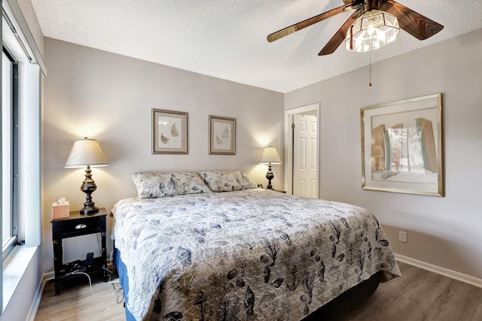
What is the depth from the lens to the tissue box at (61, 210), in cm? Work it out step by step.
Edges: (57, 202), (57, 219)
Real span across the line of sight: about 15.5 cm
Span in pixels = 219 - 202 = 17 px
Focal length: about 230 px
Distance = focal length * real span / span in pixels = 230 * 15.5 / 17 = 209.7 cm
